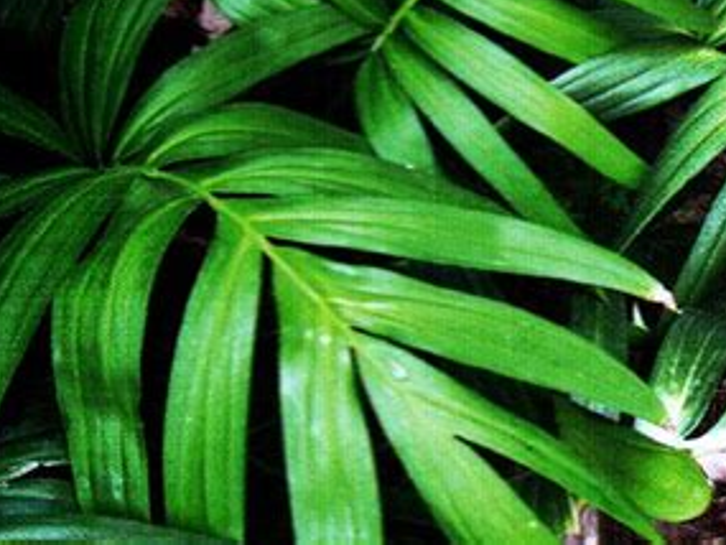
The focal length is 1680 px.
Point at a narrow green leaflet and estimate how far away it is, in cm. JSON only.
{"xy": [449, 238], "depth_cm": 60.4}
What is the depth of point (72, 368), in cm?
58.8
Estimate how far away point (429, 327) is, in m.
0.58
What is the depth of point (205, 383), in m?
0.58
